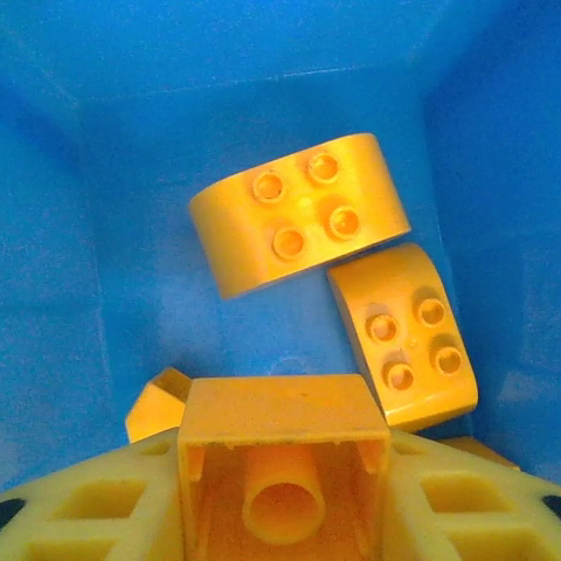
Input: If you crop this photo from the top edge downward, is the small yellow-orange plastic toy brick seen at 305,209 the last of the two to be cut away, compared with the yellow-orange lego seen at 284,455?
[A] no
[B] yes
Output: [A]
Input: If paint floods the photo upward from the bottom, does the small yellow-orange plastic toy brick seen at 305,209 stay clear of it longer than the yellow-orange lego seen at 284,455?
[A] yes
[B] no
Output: [A]
